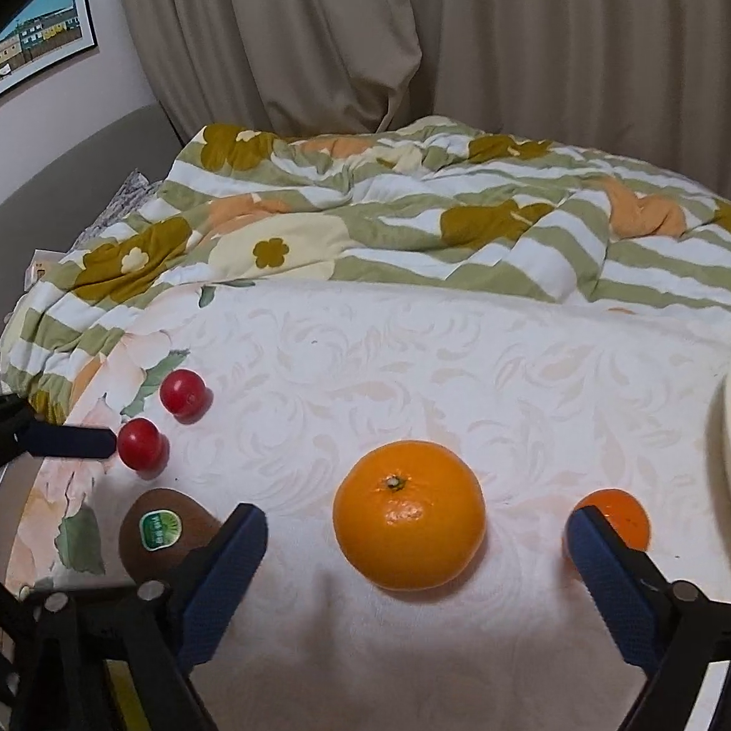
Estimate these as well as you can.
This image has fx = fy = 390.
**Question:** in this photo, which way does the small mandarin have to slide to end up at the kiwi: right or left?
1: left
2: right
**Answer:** 1

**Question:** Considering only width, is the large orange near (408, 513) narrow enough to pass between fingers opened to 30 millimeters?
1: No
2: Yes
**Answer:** 1

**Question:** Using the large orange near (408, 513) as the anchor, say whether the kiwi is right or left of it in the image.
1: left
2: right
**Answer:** 1

